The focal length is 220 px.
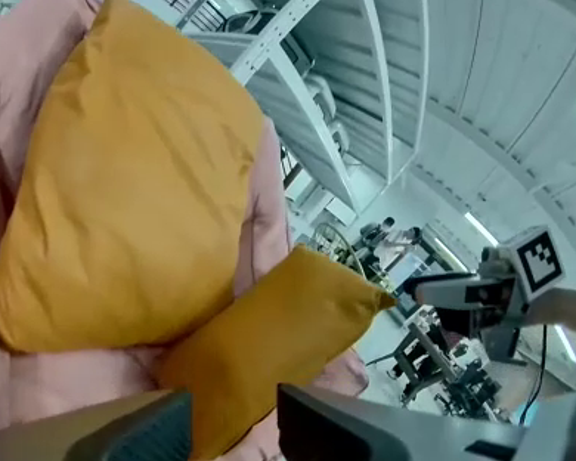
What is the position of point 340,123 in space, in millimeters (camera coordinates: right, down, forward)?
(321, -635, 1336)

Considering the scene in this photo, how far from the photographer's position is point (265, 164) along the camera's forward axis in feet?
1.731

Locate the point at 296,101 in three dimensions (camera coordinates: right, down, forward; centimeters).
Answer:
(3.9, -41.9, 71.4)

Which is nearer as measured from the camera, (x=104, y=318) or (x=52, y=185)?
(x=52, y=185)

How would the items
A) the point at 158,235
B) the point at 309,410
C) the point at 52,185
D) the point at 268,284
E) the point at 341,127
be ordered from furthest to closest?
the point at 341,127, the point at 268,284, the point at 158,235, the point at 52,185, the point at 309,410

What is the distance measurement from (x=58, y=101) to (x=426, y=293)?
17.89 inches

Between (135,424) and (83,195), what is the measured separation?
203 millimetres

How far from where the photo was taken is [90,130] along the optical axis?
0.162m

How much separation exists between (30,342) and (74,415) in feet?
0.584

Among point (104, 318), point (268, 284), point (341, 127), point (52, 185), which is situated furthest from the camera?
point (341, 127)

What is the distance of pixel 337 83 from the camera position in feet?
4.197

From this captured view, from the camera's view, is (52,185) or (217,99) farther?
(217,99)

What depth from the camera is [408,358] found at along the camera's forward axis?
6.549 feet

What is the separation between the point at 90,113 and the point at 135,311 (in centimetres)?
21.5

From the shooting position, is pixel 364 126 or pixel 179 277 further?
pixel 364 126

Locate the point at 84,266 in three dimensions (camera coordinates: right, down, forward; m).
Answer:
(-0.179, 0.024, 0.146)

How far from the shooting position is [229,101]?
0.359 m

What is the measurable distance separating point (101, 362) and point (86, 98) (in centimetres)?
29.8

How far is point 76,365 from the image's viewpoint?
0.142 meters

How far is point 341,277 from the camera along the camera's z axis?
12.42 inches

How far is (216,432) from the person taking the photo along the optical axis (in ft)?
0.573

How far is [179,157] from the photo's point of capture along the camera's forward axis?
0.836 feet

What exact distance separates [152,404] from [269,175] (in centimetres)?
51.1
